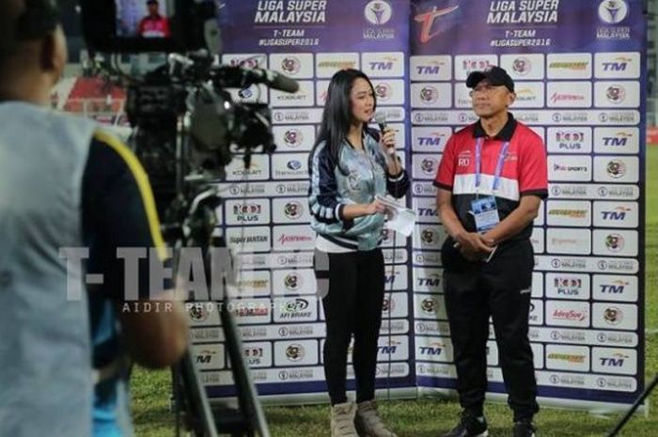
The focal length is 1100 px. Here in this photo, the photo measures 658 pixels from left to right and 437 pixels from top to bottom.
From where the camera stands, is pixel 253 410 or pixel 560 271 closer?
pixel 253 410

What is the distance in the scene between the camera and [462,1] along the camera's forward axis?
5.30 metres

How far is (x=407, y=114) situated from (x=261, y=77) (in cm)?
297

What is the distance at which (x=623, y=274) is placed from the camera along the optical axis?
5.18 metres

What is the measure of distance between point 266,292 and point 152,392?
3.34ft

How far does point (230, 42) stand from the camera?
520 centimetres

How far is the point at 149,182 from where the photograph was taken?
2.11 m

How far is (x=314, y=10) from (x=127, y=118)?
10.2ft

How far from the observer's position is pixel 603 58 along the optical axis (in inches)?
200

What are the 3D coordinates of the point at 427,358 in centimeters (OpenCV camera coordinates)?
(50, 71, 559)

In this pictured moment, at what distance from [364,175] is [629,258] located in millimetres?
1347

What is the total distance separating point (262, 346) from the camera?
545 centimetres

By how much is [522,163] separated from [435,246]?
2.73 ft

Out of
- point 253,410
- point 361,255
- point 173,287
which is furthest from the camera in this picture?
point 361,255

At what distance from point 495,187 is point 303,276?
3.73ft

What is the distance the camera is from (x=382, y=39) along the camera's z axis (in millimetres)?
5289

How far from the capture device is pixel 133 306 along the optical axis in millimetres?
1667

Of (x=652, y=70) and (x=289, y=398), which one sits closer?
(x=289, y=398)

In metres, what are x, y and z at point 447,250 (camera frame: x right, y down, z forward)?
(0.53, 0.14, 4.95)

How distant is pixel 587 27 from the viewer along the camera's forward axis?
510 centimetres

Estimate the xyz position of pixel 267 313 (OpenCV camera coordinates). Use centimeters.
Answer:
(-30, 47, 542)

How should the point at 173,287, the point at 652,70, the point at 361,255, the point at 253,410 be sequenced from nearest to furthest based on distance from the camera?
1. the point at 173,287
2. the point at 253,410
3. the point at 361,255
4. the point at 652,70

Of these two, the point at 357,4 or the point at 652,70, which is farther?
the point at 652,70
